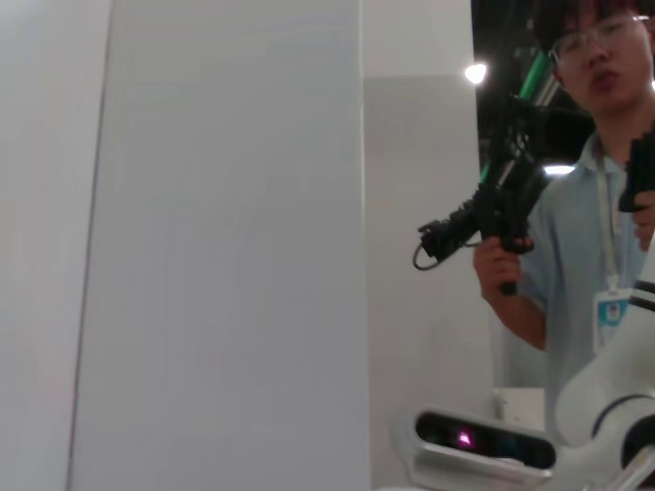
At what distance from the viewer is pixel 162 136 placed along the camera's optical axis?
0.92 metres

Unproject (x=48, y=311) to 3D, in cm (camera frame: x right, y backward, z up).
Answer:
(-33.7, -78.0, -7.8)

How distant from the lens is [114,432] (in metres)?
0.83

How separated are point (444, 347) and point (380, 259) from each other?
33.3cm

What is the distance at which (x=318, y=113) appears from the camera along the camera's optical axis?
934 mm

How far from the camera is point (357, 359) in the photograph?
0.87 meters

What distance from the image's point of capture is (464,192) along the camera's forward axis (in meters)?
2.02

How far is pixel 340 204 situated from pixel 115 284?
1.108 ft

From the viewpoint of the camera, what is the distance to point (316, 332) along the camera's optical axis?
0.87m

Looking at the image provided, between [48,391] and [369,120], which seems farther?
[369,120]

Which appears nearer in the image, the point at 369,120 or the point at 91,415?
the point at 91,415

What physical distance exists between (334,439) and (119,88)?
0.59 m

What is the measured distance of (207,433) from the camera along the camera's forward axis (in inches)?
32.94

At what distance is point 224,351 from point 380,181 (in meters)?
1.25

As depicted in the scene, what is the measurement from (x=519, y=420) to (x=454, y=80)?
3.649ft

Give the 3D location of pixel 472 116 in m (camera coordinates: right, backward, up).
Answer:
(0.501, -2.072, 0.439)

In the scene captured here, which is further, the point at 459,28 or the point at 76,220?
the point at 459,28

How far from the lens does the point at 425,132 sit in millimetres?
2051

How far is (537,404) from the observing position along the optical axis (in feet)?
6.20

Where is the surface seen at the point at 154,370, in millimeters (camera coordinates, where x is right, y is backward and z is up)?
(-226, -851, -167)

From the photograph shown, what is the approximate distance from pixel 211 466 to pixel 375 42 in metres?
1.65
